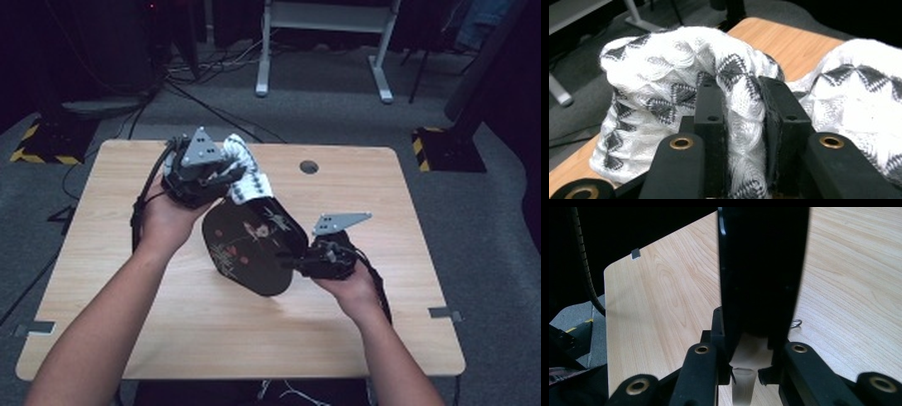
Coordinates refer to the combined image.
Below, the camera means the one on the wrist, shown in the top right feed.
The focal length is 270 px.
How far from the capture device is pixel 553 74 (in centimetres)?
184.8

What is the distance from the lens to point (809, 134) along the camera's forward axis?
0.266 ft

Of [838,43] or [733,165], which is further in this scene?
[838,43]

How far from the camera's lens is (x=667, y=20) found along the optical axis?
2.08 m

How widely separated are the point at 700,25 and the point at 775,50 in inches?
57.48

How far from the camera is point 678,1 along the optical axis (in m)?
2.26

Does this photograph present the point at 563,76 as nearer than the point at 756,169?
No

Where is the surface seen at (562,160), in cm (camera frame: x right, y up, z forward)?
(-79.0, -29.6, 129.6)

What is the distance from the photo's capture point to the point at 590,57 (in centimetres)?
193.0

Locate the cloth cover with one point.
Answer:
[663,76]

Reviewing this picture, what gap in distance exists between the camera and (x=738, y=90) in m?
0.09

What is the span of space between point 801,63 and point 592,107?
1370 millimetres

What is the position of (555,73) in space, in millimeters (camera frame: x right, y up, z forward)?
(-1159, 176, 1850)

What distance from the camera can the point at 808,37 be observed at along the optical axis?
570 mm

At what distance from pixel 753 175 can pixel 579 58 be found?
2.16m

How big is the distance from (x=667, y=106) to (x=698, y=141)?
0.130ft

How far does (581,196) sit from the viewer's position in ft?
0.20

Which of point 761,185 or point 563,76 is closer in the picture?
point 761,185
